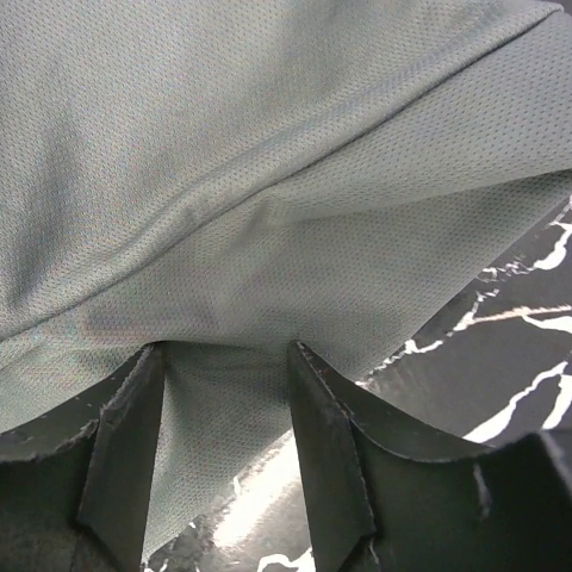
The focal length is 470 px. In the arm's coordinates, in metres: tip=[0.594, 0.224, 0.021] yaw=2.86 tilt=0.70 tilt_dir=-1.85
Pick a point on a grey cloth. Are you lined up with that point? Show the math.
Grey cloth: at (86, 181)
Going straight down, the gripper lands at: (224, 350)
Error right in the image ≈ -0.039 m
Error up in the image ≈ 0.053 m
Image right, in the arm's axes = (cos(yaw), sin(yaw)) = (cos(2.86), sin(2.86)) = (-0.961, 0.278)
Image up, in the arm's axes = (-sin(yaw), cos(yaw)) = (-0.278, -0.961)
Move = error right × image right + error up × image up = -0.039 × (-0.961, 0.278) + 0.053 × (-0.278, -0.961) = (0.023, -0.062) m
Target = tip + move = (0.594, 0.224) + (0.023, -0.062) = (0.617, 0.162) m
Distance to move = √(0.023² + (-0.062)²) = 0.066 m
Lined up (within 0.02 m)? 0.066 ≥ 0.02, so no
